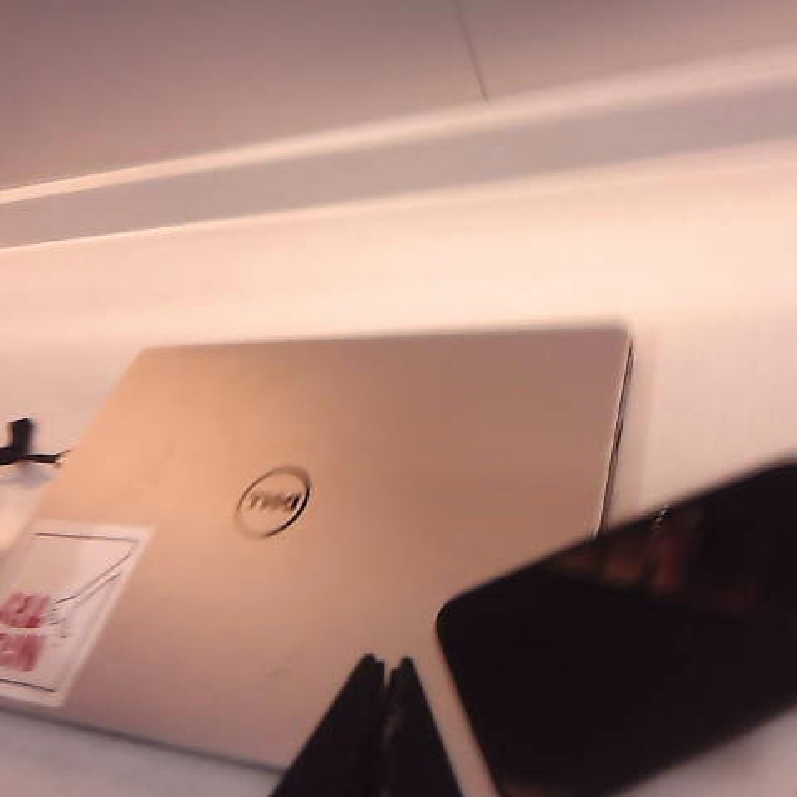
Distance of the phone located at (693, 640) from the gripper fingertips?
193 millimeters from the fingertips.
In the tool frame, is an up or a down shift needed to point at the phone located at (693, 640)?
You'd move down.
